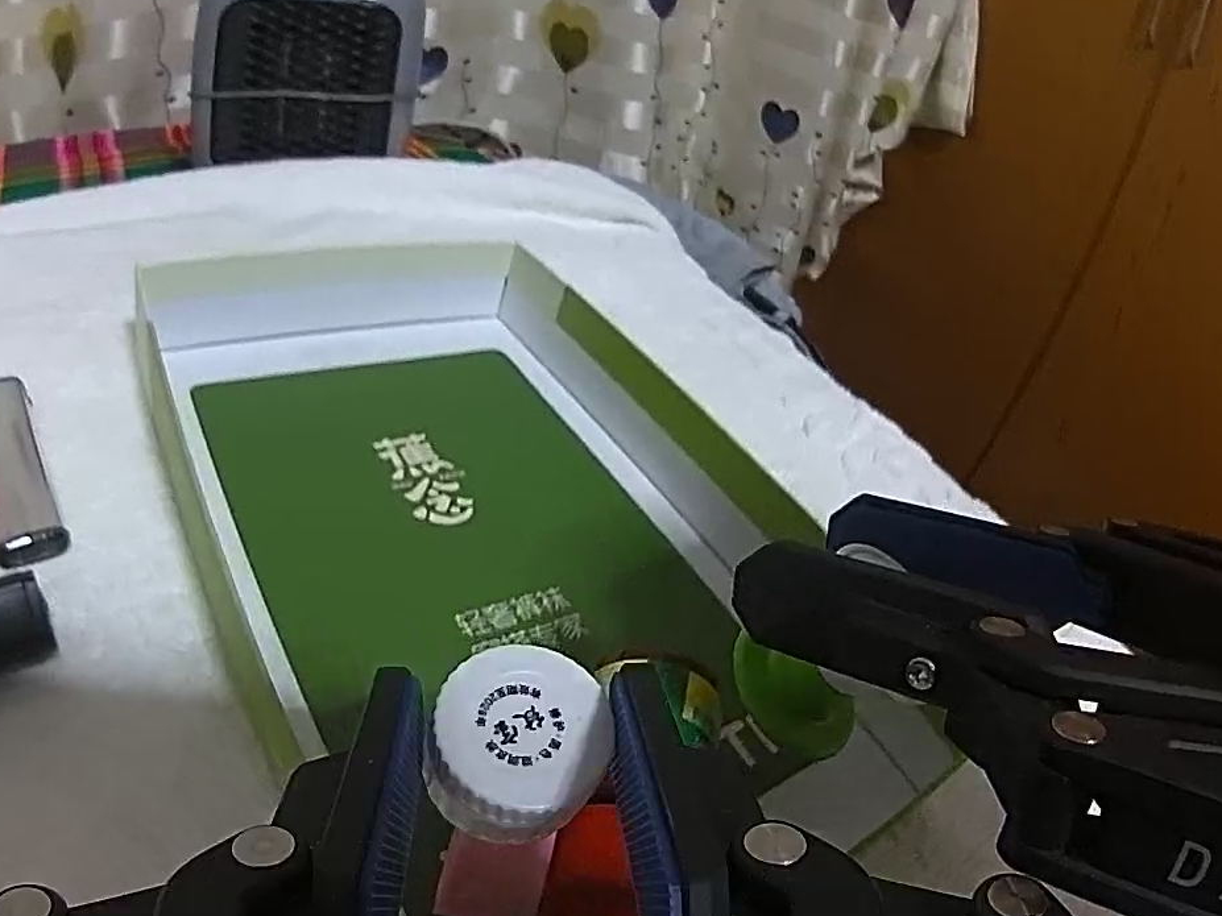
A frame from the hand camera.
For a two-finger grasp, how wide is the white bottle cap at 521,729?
About 0.9 in.
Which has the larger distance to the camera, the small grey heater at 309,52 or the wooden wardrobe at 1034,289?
The wooden wardrobe.
